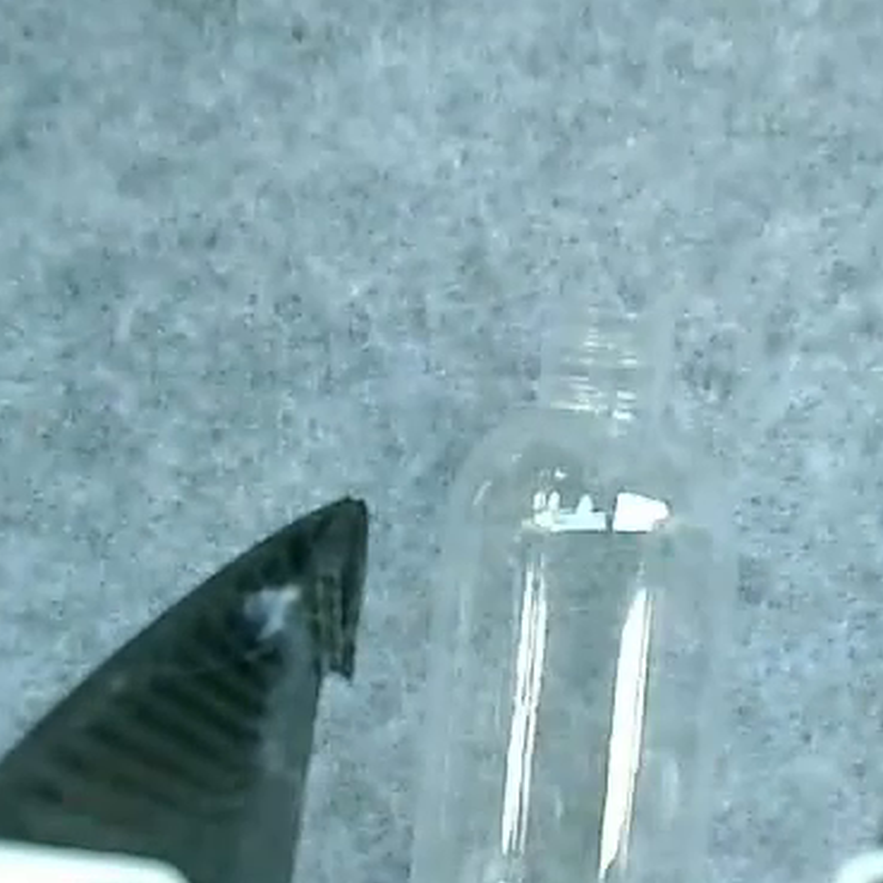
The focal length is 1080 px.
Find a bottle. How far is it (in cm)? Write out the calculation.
Location: (585, 565)
Opposite edges: (436, 601), (725, 628)
Size in the image = sqrt((725 - 436)**2 + (628 - 601)**2) = 290 px
Actual size ~ 4.8 cm
Distance = focal length * actual size / size in the image = 1080 * 4.8 / 290 = 17.9 cm
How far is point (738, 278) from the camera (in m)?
0.173
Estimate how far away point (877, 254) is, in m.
0.175
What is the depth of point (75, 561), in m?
0.167
